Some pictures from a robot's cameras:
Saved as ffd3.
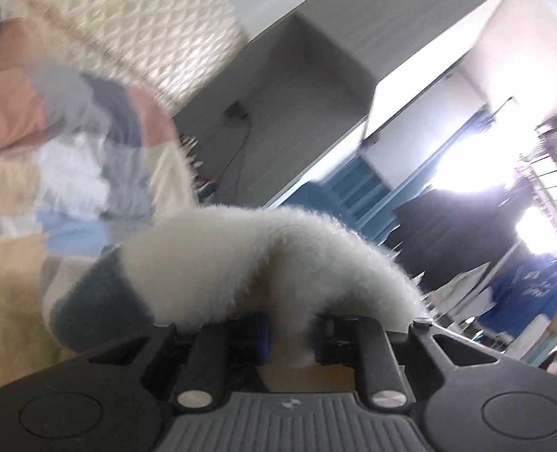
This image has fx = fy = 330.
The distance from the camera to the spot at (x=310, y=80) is 1.52m.
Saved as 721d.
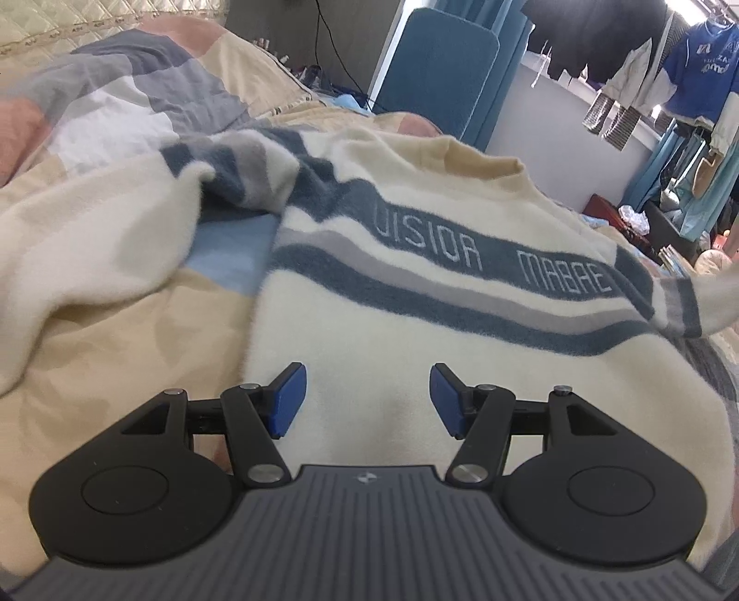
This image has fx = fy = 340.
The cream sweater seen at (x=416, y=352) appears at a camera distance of 0.23m.
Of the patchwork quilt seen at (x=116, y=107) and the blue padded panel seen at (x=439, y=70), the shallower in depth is the patchwork quilt.
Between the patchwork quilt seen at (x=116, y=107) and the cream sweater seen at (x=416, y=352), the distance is 0.44m.
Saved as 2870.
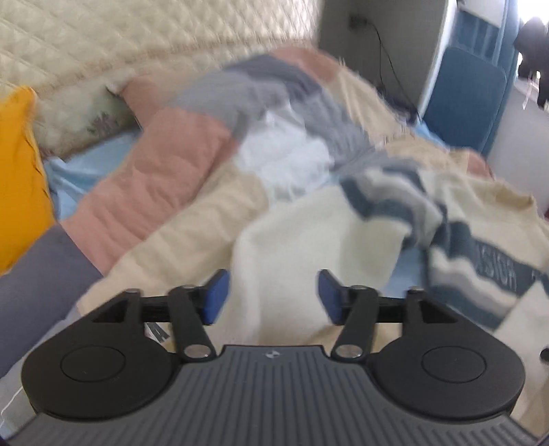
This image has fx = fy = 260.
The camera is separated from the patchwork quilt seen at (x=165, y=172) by 0.30m.
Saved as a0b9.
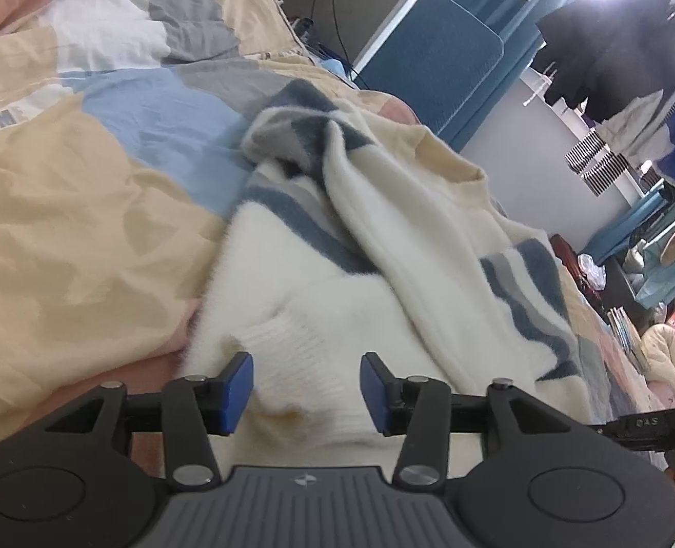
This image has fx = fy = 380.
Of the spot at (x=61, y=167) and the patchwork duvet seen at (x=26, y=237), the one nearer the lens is the patchwork duvet seen at (x=26, y=237).
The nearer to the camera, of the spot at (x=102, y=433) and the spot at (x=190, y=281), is the spot at (x=102, y=433).
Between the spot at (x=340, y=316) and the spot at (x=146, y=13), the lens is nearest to the spot at (x=340, y=316).
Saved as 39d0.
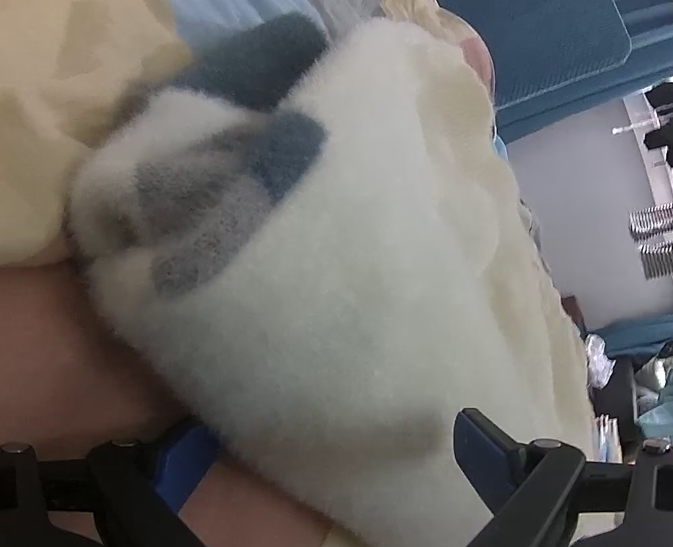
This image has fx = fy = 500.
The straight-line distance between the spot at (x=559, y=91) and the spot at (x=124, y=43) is 2.12m.
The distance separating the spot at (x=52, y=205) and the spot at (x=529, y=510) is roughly 0.12m.
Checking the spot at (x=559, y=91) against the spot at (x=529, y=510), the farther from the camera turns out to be the spot at (x=559, y=91).
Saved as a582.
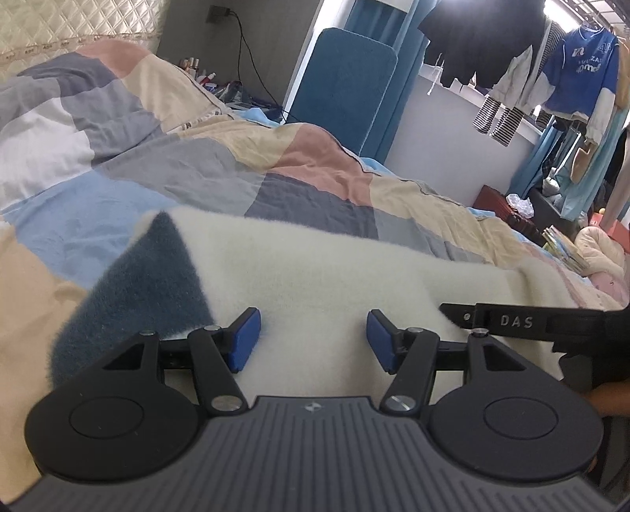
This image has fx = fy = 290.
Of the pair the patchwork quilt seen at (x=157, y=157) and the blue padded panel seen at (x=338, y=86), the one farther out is the blue padded panel.
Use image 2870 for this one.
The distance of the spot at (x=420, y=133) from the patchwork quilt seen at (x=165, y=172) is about 0.65m.
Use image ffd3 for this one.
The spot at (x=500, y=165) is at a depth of 2.03m.
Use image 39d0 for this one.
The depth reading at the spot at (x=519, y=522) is 0.07m.
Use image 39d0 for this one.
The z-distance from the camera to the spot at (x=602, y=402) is 1.94m.
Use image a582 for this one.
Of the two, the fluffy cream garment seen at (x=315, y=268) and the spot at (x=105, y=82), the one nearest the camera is the fluffy cream garment seen at (x=315, y=268).
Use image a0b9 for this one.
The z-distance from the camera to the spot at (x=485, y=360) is 0.30m.
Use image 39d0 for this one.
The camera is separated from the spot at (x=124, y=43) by 0.17m.
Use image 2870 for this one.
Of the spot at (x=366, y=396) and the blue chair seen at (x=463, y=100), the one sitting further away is the blue chair seen at (x=463, y=100).
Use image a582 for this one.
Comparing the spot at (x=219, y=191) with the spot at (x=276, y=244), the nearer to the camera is the spot at (x=276, y=244).
